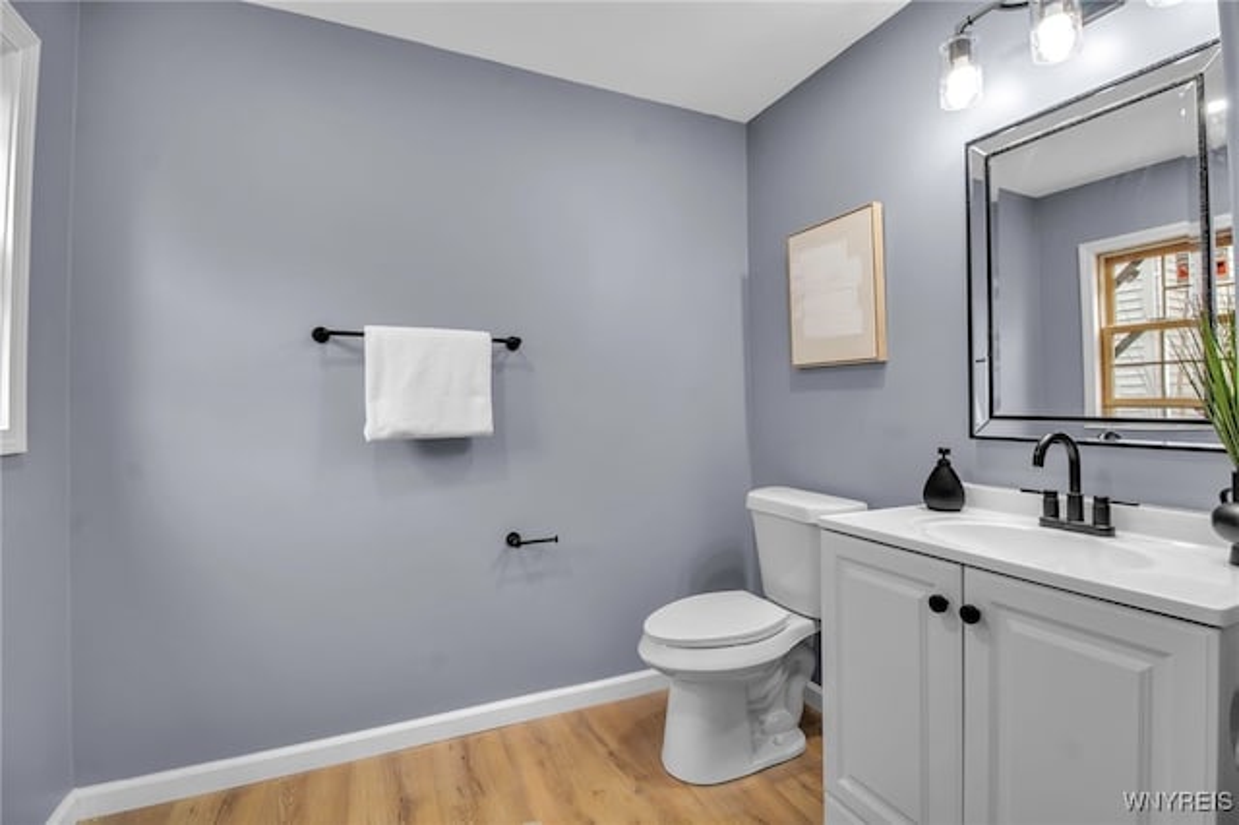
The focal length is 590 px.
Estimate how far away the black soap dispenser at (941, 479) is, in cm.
158.8
